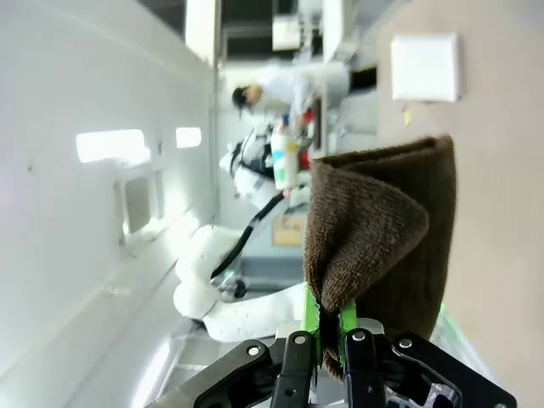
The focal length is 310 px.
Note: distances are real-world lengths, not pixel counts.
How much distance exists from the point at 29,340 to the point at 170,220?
2.39 meters

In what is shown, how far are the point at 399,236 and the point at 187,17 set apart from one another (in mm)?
5634

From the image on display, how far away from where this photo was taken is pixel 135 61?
2501mm

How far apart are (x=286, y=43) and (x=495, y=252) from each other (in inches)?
190.03

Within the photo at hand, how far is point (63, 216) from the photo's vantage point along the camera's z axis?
167.5cm

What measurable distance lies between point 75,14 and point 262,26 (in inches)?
156.62

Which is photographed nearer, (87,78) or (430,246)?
(430,246)

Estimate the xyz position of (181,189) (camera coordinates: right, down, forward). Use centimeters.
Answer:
(-112.1, -31.9, 393.5)

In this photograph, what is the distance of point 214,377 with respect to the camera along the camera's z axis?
86 millimetres

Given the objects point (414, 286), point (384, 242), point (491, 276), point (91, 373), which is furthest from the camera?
point (91, 373)

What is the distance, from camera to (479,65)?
0.33 meters

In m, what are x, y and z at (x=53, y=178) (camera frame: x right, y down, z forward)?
(-1.303, -0.217, 1.576)

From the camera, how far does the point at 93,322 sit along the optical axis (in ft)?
6.28

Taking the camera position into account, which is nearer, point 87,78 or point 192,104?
point 87,78

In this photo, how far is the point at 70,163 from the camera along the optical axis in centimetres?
173.3

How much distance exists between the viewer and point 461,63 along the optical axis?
0.38 m

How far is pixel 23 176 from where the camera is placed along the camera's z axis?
130.6 centimetres

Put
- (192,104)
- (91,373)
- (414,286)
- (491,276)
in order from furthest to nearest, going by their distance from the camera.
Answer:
(192,104)
(91,373)
(491,276)
(414,286)

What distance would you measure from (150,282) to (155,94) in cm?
196.9

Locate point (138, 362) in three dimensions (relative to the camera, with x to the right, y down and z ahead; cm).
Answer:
(-119.4, 138.4, 249.0)

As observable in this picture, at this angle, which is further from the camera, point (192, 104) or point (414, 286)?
point (192, 104)

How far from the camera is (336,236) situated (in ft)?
0.38

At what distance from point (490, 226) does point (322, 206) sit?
36.3 centimetres
